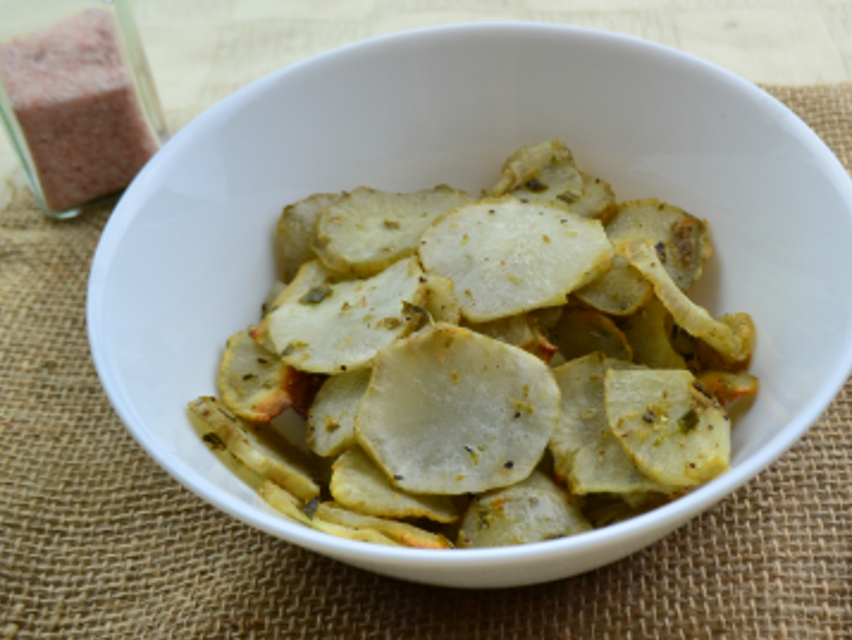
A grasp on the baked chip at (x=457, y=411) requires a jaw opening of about 0.05 m.
